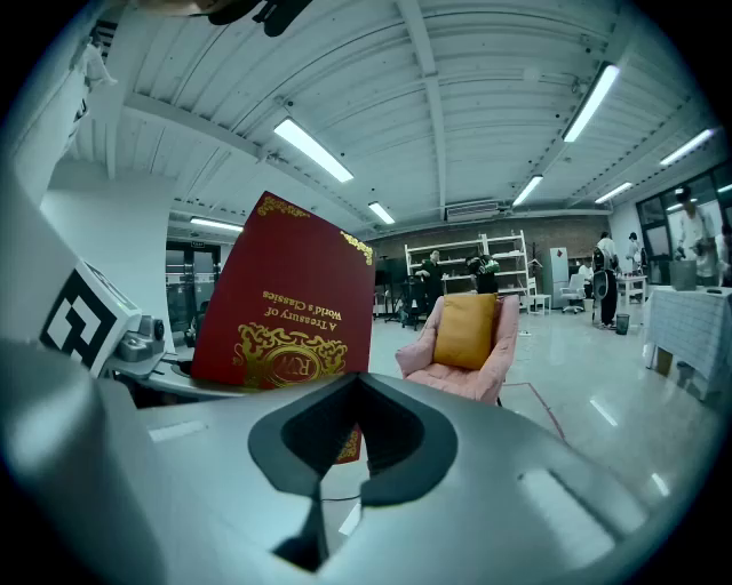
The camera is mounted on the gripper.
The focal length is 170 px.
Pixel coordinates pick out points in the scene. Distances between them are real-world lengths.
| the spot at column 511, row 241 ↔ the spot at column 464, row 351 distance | 4.53 m. |
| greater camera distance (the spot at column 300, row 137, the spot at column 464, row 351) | The spot at column 300, row 137. |
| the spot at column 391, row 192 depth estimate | 3.26 m. |
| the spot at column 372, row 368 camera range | 2.04 m. |
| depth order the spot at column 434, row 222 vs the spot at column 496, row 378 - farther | The spot at column 434, row 222. |
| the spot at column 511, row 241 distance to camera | 3.64 m. |
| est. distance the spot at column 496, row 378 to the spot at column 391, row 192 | 3.58 m. |
